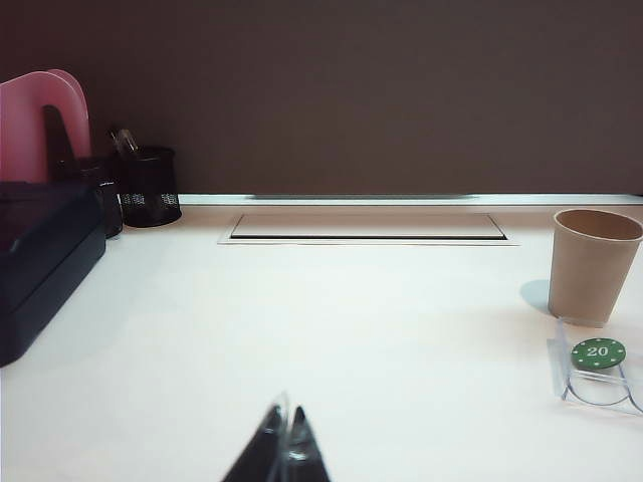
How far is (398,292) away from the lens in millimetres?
484

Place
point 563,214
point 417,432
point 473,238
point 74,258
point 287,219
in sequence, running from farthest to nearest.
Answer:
point 287,219
point 473,238
point 74,258
point 563,214
point 417,432

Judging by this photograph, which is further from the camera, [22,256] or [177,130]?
[177,130]

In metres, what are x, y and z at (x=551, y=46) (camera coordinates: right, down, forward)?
(0.299, -0.265, 0.619)

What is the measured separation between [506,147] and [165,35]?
0.513 m

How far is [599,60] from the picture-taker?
2.049 feet

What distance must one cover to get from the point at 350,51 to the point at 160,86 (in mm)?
278

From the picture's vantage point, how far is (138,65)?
0.652 meters

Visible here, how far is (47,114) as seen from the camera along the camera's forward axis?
0.626 m

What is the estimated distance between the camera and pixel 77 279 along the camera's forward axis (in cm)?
50.0

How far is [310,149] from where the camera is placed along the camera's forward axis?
69.6 centimetres

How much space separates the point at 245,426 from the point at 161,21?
1.817 feet

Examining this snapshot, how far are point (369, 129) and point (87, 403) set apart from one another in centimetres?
50.3

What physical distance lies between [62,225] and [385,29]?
465mm

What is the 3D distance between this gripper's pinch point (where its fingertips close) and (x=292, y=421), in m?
0.247

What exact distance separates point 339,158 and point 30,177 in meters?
0.423

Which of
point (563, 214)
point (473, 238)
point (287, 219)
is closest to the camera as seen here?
point (563, 214)

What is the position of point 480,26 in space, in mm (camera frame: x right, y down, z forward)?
(201, -288, 612)

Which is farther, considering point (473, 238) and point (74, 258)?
point (473, 238)

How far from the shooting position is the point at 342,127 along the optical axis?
0.678m

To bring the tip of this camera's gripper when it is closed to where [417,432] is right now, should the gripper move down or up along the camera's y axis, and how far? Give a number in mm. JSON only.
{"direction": "down", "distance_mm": 93}

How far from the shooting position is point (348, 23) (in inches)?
24.29

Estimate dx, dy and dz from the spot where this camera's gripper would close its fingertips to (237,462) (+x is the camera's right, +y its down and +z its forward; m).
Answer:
(-0.048, 0.098, 0.187)

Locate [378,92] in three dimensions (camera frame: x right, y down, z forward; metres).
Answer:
(0.069, -0.214, 0.655)

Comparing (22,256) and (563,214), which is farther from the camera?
(563,214)

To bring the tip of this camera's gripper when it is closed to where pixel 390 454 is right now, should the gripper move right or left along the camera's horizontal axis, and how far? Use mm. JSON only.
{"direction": "right", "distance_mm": 48}

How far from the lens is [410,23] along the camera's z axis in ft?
2.015
